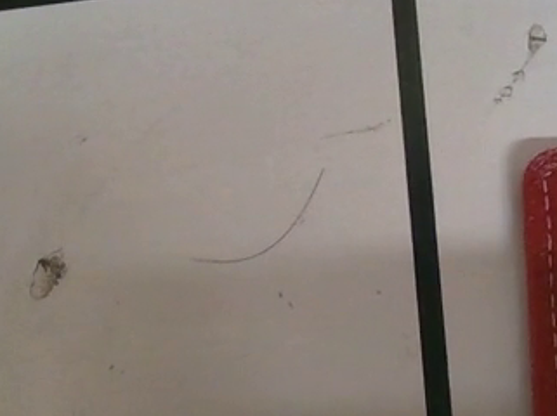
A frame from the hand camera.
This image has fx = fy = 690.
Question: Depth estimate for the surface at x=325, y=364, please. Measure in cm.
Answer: It's about 10.7 centimeters away.

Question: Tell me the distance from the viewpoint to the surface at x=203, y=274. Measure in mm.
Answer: 112 millimeters, roughly.

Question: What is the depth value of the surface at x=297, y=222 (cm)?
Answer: Close to 11.1 centimeters.

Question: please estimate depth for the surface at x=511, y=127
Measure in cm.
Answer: The camera is 10.7 centimeters from the surface at x=511, y=127.

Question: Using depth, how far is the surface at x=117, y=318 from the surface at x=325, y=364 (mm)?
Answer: ~35 millimeters

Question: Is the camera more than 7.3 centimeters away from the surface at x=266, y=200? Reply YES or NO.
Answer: YES.

